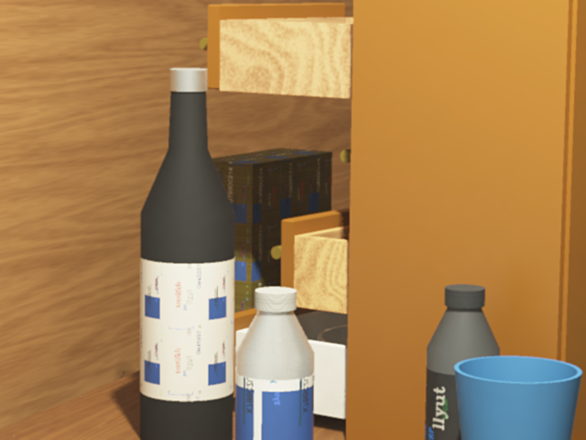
the bottle located at [451, 348] distance to camera = 133 cm
the spot at [460, 345] distance from viewpoint = 133 cm
the spot at [331, 317] distance from lens = 167 cm
camera range to the spot at [486, 179] = 138 cm
closest to lens, the spot at [413, 156] or the spot at [336, 324] = The spot at [413, 156]
the spot at [350, 326] range from camera = 146 cm
the spot at [322, 360] observed depth = 151 cm
